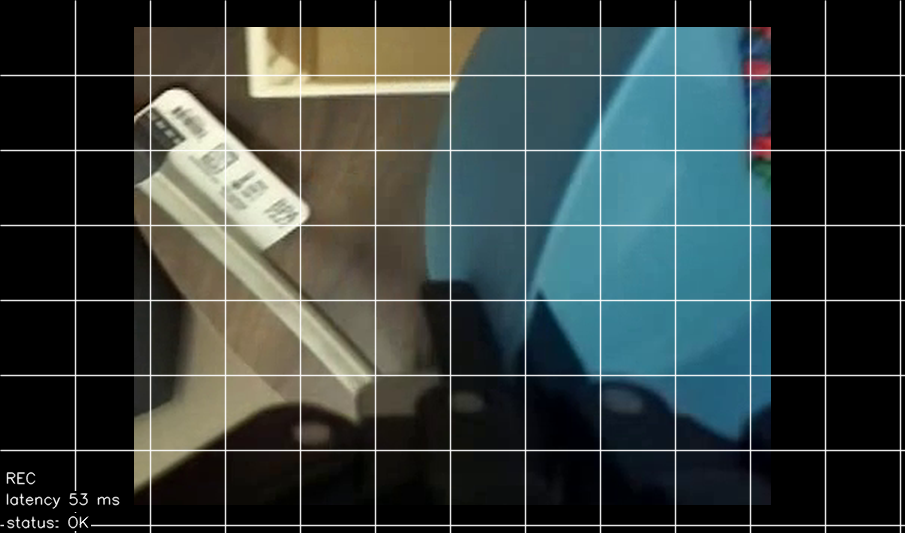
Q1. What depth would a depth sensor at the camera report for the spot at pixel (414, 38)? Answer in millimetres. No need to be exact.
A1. 321 mm

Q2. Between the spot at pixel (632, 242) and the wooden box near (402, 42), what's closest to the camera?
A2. the spot at pixel (632, 242)

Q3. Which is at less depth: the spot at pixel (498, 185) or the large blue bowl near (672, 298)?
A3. the spot at pixel (498, 185)

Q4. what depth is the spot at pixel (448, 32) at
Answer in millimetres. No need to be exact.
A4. 325 mm

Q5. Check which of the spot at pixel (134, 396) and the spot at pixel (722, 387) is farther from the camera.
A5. the spot at pixel (134, 396)

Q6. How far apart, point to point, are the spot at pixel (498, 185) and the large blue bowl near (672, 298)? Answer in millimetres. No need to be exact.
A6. 98 mm

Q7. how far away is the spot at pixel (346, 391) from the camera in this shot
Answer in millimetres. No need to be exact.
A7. 499 mm

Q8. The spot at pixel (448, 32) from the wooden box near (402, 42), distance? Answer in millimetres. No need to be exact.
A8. 15 mm

